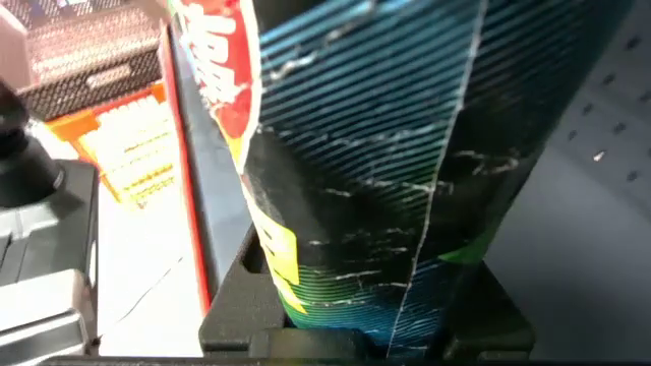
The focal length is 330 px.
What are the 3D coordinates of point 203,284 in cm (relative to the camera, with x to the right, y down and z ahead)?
(-8.2, 7.1, 23.0)

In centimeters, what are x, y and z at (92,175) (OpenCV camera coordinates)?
(-36.4, -0.9, 52.3)

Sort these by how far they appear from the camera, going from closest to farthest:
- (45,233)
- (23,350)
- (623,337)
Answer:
(623,337) < (23,350) < (45,233)

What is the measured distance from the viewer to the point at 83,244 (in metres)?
0.443

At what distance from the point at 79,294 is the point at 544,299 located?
46.5 cm

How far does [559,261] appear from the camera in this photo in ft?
0.777

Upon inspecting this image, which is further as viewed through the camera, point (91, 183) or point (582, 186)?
point (91, 183)

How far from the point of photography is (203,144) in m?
0.341

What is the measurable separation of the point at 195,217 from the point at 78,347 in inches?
9.55

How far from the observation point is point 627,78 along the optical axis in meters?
0.223

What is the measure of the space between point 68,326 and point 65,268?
8.7 cm

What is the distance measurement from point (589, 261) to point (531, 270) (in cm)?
4.2

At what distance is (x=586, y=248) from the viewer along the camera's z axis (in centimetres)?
24.1

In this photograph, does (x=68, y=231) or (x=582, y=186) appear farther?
(x=68, y=231)

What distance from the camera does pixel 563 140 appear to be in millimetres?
280

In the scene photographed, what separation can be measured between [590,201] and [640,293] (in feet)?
0.234

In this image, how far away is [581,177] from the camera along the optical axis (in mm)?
272

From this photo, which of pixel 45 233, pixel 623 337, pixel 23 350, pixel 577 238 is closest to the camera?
pixel 623 337

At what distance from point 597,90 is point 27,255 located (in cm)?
63.1

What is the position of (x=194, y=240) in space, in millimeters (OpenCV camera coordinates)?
(-98, 45, 254)

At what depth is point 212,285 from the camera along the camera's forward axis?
0.759 feet

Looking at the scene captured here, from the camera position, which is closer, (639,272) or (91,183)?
(639,272)

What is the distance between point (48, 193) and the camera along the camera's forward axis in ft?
1.559
